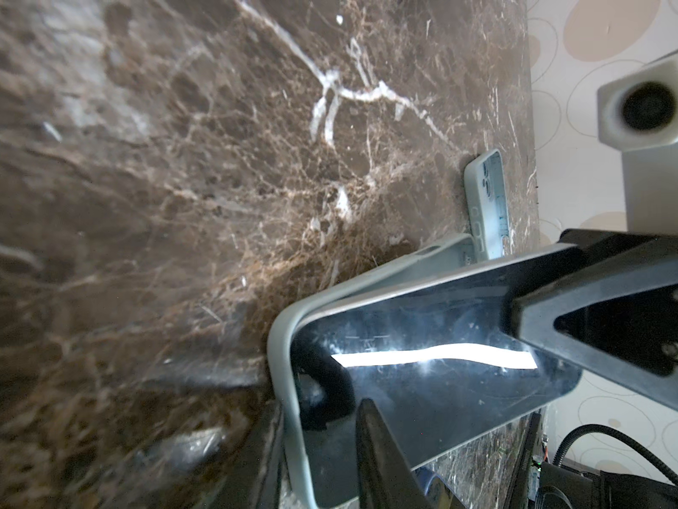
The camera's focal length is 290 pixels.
- Swiping the phone near (420, 384) toward the gripper: right or left, from the camera's view?
A. left B. right
- A.
- If the phone near (420, 384) were moved farther out on its current side of the gripper, which way would it go in the image, left or right?
A. right B. left
- A.
